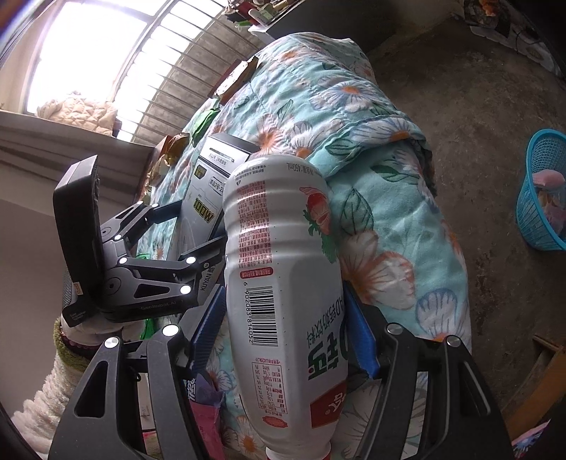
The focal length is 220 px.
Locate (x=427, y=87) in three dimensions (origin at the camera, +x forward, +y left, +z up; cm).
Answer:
(51.9, -53.5, 52.9)

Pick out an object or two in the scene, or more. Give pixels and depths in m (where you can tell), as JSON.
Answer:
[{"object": "floor", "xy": [478, 106]}, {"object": "blue basket", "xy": [541, 198]}, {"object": "white strawberry milk bottle", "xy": [279, 269], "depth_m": 0.089}]

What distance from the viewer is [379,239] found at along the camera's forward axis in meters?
0.117

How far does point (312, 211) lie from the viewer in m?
0.103

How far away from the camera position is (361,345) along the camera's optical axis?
7.8 centimetres

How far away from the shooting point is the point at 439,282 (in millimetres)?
92

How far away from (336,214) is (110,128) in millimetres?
2123

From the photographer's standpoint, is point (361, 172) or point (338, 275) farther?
point (361, 172)

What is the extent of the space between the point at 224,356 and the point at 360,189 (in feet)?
0.630

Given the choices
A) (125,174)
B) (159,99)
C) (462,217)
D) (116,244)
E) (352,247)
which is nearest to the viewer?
(352,247)

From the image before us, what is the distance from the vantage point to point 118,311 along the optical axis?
0.109 m

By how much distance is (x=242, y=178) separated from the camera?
106mm

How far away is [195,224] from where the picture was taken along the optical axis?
196 mm

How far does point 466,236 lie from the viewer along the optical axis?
41.4cm

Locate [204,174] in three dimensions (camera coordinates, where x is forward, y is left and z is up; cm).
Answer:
(19.6, 7.3, 5.7)

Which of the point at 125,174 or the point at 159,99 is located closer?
the point at 125,174

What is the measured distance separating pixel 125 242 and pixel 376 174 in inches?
8.25

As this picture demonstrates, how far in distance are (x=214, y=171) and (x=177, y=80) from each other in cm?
223.0
